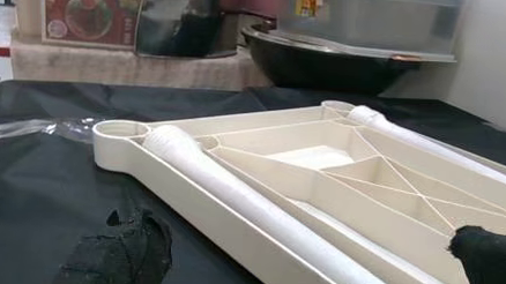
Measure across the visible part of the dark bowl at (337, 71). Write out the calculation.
Physical span ≈ 26.7 cm
Edges: (251, 50), (391, 85)
Span in pixels = √((391 − 251)² + (85 − 50)²) = 144 px
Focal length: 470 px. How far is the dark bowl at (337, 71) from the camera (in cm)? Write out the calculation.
Distance = focal length × physical span / span in pixels = 470 × 26.7 / 144 = 87.1 cm
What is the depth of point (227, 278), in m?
0.312
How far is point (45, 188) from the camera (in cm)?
38.4
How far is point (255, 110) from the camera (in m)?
0.681
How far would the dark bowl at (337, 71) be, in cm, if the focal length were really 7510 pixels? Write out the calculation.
Distance = focal length × physical span / span in pixels = 7510 × 26.7 / 144 = 1392.5 cm
